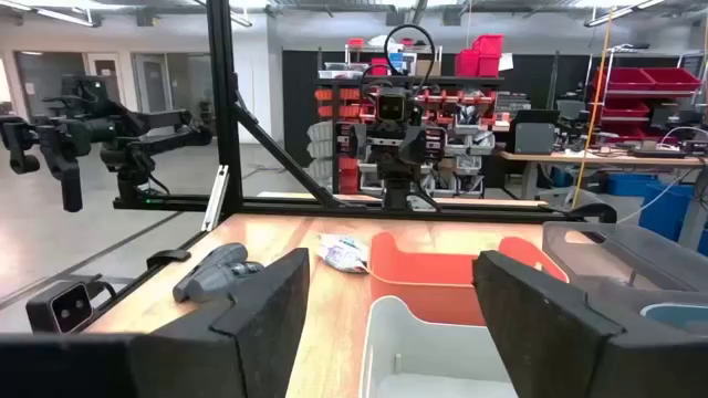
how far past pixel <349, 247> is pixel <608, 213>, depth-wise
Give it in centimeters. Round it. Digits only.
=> 12
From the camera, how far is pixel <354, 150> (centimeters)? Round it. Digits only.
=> 61
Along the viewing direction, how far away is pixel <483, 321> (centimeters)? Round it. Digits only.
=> 39
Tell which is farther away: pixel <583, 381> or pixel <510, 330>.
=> pixel <510, 330>
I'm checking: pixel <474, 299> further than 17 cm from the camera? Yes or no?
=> yes
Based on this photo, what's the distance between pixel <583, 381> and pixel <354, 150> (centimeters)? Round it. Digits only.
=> 57
